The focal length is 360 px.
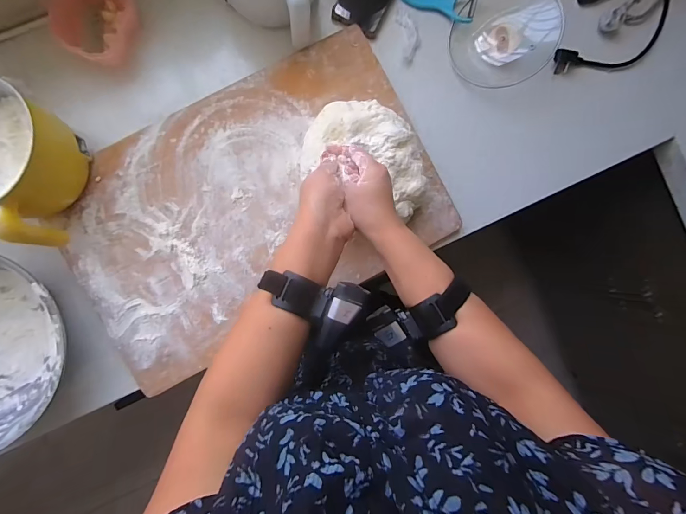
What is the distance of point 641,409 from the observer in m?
1.07

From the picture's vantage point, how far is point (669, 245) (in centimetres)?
76.0

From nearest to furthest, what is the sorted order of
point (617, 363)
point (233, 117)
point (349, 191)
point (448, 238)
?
point (349, 191) < point (233, 117) < point (448, 238) < point (617, 363)

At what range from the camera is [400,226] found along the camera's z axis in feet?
1.26

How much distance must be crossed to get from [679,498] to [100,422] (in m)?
1.80

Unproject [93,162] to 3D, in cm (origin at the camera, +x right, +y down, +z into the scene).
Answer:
(-37.4, -14.2, 52.2)

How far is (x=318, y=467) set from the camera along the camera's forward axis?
0.662ft

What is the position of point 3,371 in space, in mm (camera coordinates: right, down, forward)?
(-506, 171, 517)

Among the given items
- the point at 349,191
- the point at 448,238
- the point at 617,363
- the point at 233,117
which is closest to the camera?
the point at 349,191

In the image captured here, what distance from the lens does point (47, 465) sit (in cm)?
130.8

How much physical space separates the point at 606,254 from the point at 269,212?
88.3 cm

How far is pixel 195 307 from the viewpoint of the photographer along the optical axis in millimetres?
540

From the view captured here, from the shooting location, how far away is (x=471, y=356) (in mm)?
337

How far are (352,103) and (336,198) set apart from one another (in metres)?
0.22

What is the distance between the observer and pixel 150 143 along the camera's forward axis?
1.748 feet

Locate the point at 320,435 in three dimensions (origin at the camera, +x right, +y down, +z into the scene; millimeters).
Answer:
(-14, 112, 227)

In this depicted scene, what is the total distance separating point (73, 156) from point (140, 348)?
29.1cm

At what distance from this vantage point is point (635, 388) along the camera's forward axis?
1056 mm

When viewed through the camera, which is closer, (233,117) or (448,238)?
(233,117)

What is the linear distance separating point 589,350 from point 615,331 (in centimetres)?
16.2

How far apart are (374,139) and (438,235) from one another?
0.19m

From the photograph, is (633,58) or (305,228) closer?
(305,228)

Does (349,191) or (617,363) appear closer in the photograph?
(349,191)
